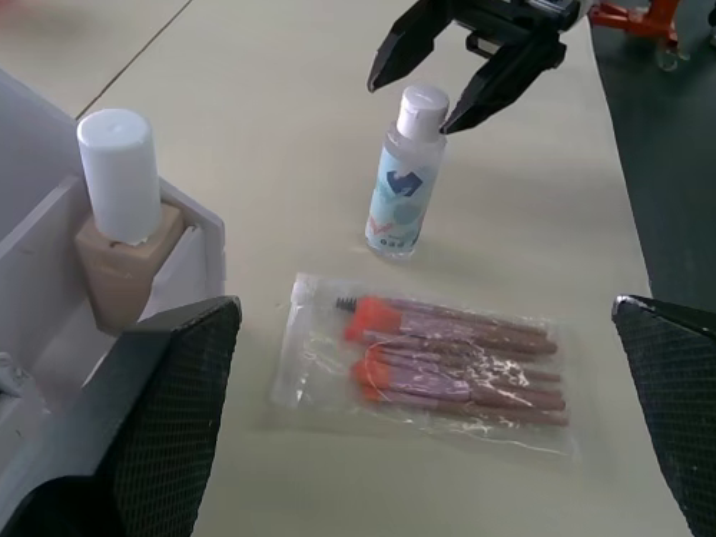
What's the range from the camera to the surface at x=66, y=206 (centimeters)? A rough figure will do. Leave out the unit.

23

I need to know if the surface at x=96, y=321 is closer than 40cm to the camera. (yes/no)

Yes.

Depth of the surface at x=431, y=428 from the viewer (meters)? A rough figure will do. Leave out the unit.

0.26

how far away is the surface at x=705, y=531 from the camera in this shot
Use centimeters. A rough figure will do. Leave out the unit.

7

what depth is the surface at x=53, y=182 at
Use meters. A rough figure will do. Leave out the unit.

0.24

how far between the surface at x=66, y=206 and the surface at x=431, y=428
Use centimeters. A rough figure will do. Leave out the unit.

18

